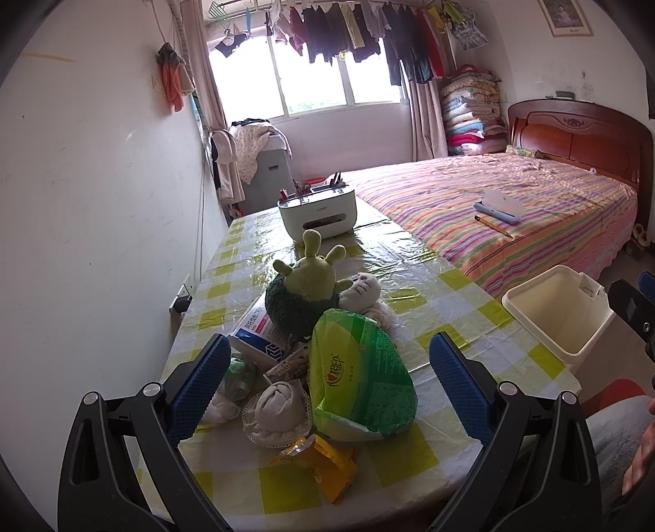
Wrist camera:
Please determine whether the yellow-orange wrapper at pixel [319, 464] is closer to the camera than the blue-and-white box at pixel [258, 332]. yes
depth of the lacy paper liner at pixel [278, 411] 0.218 m
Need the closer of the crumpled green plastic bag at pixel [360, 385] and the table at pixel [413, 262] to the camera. the crumpled green plastic bag
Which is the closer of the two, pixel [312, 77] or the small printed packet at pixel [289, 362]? the small printed packet at pixel [289, 362]
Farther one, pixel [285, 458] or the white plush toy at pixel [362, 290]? the white plush toy at pixel [362, 290]
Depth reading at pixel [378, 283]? 0.349 m
